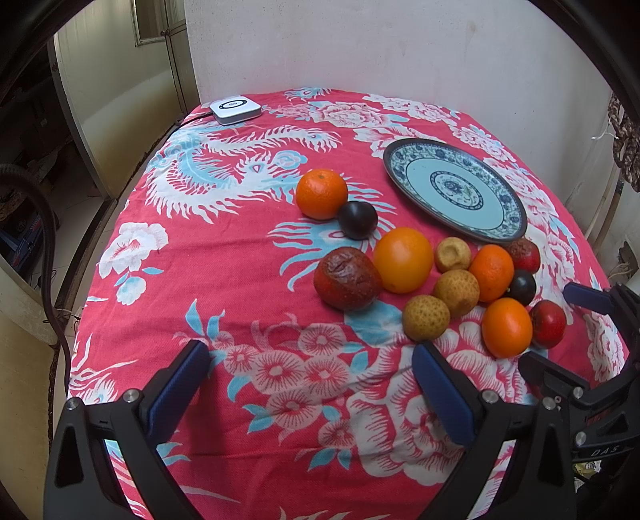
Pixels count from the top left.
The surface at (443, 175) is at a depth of 19.7 centimetres.
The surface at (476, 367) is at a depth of 10.2 centimetres.
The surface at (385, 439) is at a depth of 8.6 centimetres.
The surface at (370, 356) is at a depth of 11.1 centimetres.
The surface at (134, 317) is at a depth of 12.1 centimetres.
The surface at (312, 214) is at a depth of 15.1 centimetres.
